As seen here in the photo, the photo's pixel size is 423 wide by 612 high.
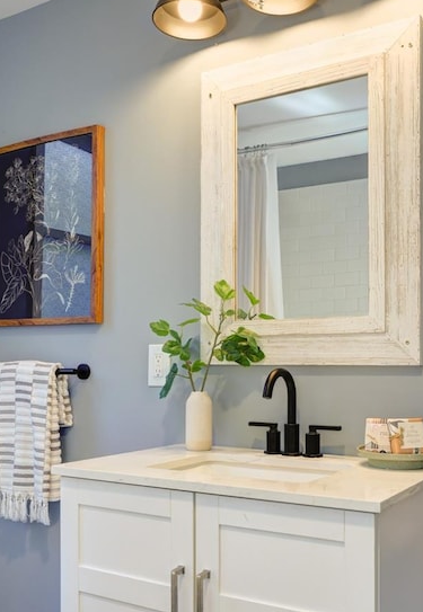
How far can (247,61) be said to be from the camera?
1.91 metres

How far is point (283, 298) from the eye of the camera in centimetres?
178

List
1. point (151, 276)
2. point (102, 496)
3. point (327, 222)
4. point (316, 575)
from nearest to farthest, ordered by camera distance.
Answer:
point (316, 575)
point (102, 496)
point (327, 222)
point (151, 276)

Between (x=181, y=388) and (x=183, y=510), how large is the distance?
2.26 ft

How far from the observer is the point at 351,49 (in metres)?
1.72

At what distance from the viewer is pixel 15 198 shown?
8.06ft

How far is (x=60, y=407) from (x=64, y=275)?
17.9 inches

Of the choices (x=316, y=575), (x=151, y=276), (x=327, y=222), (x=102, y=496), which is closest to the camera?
(x=316, y=575)

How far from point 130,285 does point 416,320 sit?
0.95m

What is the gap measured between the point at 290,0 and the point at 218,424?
1.17m

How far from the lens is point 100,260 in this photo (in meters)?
2.18

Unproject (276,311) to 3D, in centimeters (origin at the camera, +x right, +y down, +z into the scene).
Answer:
(18, 2, 179)

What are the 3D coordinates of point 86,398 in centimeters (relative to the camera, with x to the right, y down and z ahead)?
(-43, 32, 219)

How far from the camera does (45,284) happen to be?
7.61 feet

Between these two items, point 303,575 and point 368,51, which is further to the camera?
point 368,51

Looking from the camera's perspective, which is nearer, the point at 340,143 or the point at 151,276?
the point at 340,143

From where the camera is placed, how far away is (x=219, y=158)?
1.93m

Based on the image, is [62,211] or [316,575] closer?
[316,575]

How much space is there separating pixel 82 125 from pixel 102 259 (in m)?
0.48

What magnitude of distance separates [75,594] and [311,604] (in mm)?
629

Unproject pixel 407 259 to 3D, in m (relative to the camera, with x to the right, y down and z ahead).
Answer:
(0.48, -0.11, 1.58)

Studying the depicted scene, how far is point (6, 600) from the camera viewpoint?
2.34 meters

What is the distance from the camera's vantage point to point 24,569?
2.30 m
